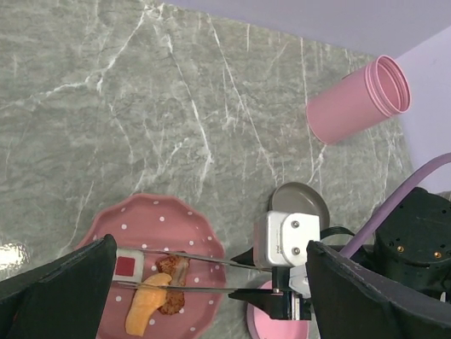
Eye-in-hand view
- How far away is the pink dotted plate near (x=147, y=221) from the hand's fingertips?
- 0.29 m in a straight line.
